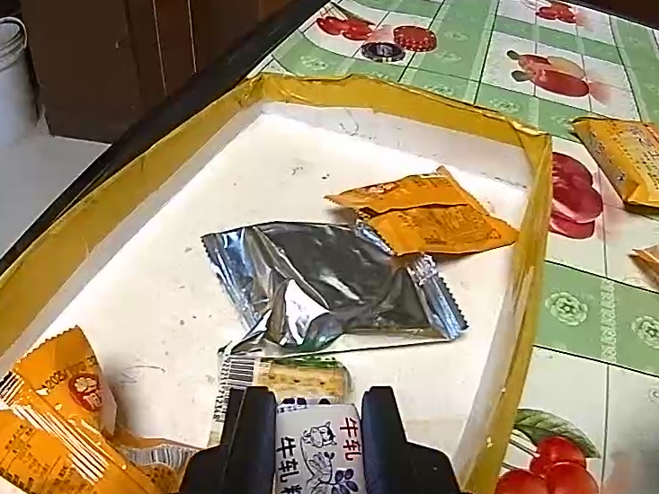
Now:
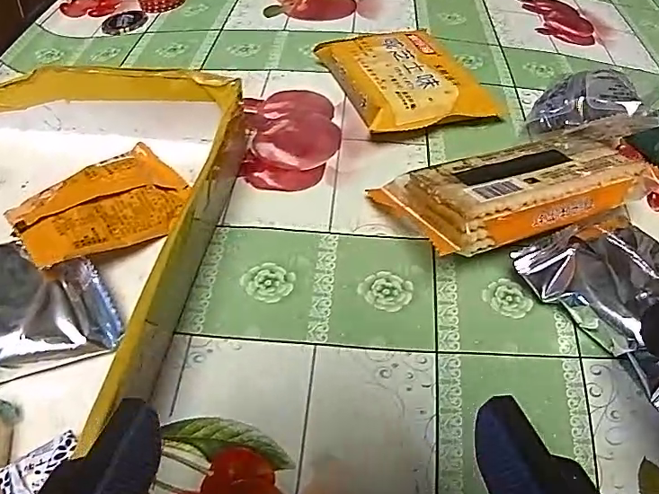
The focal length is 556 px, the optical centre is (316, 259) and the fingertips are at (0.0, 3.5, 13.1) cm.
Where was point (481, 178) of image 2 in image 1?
out of view
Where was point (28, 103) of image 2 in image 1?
[328, 103]
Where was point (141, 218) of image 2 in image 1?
[466, 232]
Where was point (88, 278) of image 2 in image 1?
[428, 273]
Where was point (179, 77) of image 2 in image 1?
[496, 118]
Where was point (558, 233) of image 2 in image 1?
out of view
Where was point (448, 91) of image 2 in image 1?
out of view
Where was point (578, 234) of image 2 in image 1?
out of view
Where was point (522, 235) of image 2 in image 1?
out of view
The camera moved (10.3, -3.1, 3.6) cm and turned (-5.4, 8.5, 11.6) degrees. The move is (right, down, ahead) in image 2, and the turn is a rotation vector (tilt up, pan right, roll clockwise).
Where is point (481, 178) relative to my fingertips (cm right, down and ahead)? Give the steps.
Same point in image 1: out of view, so can't triangulate
Depth by eye ≈ 22.5 cm
Right of the camera ≈ 7.0 cm
Down from the camera ≈ -3.4 cm
Offset = (right, down, depth) - fingertips = (7.0, -3.4, 22.5) - (0.0, 3.5, 13.1) = (7.0, -6.9, 9.4) cm
Would the fingertips close on that exact spot? no
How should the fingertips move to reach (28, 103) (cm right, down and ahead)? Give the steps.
Same point in image 1: (328, 103)
Lens distortion: too large to triangulate
Depth by eye ≈ 27.9 cm
Right of the camera ≈ -16.5 cm
Down from the camera ≈ -8.9 cm
Offset = (right, down, depth) - fingertips = (-16.5, -8.9, 27.9) - (0.0, 3.5, 13.1) = (-16.5, -12.4, 14.8) cm
Would the fingertips close on that exact spot? no
